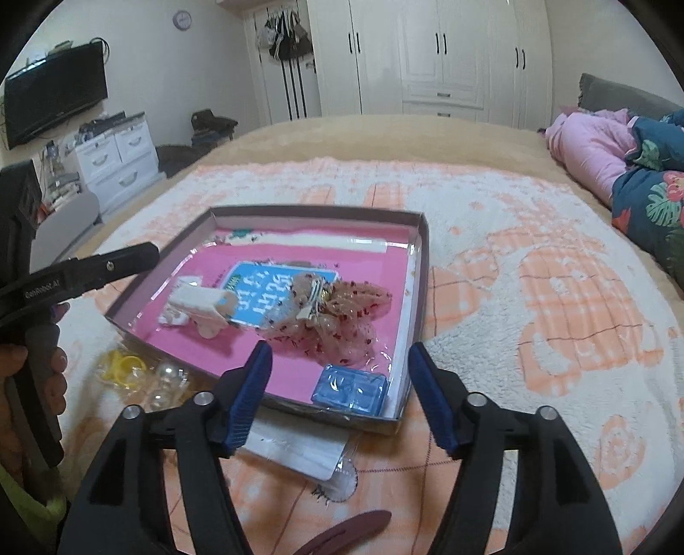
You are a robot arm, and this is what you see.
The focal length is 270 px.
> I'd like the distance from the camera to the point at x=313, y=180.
Maybe 47.1 cm.
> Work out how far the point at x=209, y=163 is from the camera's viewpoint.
Close to 76.4 cm.
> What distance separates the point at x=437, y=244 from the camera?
About 29.0 cm from the camera.
